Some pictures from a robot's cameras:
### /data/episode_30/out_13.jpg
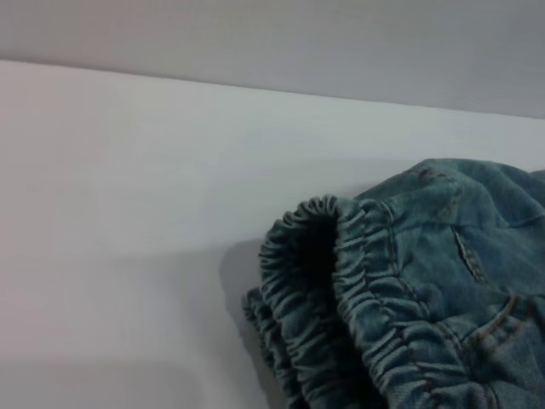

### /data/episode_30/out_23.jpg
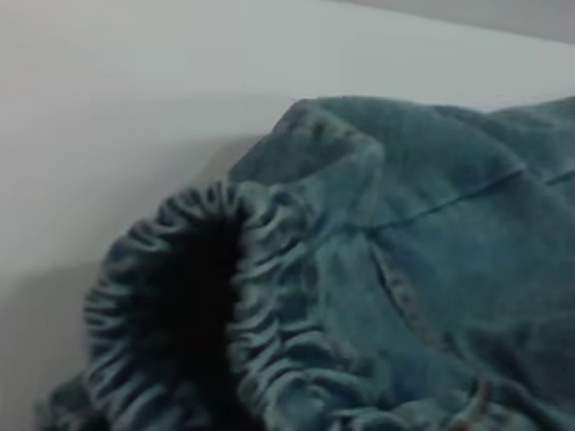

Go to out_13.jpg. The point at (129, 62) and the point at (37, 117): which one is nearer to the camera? The point at (37, 117).
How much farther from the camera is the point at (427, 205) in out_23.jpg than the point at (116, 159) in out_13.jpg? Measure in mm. 71 millimetres.
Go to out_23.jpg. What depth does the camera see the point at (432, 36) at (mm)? 486 millimetres.
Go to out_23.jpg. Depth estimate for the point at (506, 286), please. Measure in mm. 348 millimetres.
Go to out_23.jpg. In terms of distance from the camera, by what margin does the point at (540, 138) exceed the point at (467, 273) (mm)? 101 millimetres.
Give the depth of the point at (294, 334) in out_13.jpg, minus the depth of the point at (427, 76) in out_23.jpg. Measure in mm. -229 millimetres.
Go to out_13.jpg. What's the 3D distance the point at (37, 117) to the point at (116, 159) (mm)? 49 millimetres.
